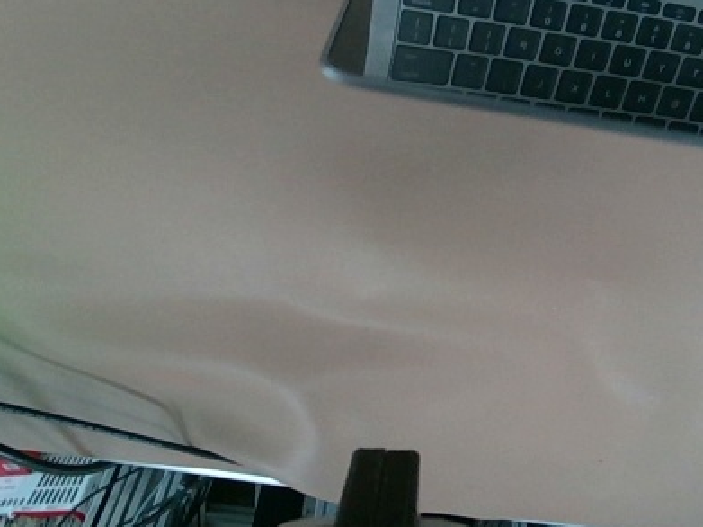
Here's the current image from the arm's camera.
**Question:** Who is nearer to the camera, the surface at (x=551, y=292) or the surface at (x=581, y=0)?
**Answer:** the surface at (x=581, y=0)

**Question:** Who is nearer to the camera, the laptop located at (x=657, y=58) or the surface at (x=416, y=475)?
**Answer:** the surface at (x=416, y=475)

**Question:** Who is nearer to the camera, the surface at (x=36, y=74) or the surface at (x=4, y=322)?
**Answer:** the surface at (x=36, y=74)

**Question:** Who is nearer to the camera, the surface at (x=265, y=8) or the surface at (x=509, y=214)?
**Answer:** the surface at (x=265, y=8)

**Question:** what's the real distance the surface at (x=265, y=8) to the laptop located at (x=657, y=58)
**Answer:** 20.7 cm

